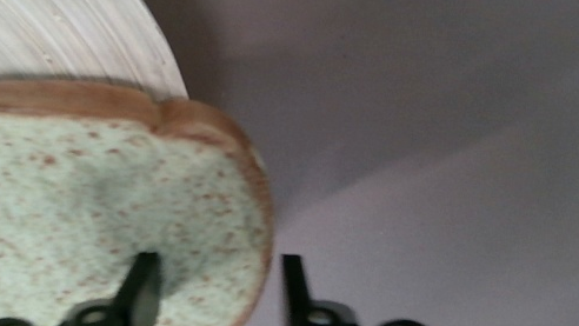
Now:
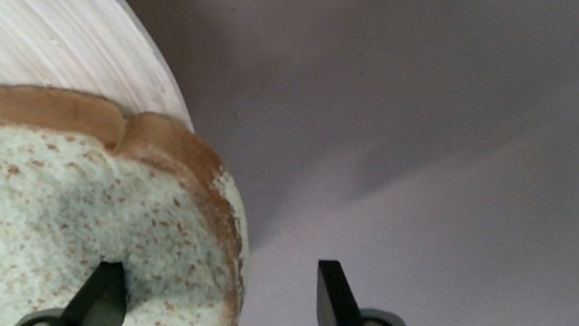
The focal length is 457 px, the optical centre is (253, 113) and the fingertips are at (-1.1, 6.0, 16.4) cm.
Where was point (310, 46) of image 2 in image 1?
[301, 36]
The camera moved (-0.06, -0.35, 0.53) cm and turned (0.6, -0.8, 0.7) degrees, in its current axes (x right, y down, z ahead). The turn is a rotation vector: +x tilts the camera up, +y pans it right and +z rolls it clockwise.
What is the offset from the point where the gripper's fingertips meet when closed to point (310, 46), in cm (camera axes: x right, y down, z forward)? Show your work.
In image 1: (301, 36)
Lens distortion: small
With the camera's turn undone = (301, 36) rotated by (-0.6, 0.8, -0.7) degrees = (306, 40)
Shift in y = 40 - 46 = -6 px, too small to triangulate
Estimated depth ≈ 16.3 cm
Right of the camera = (x - centre x) * depth / focal length = (310 - 253) * 16.3 / 457 = 2.0 cm
Down from the camera = (y - centre y) * depth / focal length = (46 - 113) * 16.3 / 457 = -2.4 cm
From the fingertips = (right, down, depth) - fingertips = (2.0, -2.4, 16.3) - (-1.1, 6.0, 16.4) = (3.1, -8.4, -0.1) cm
Between the fingers? no
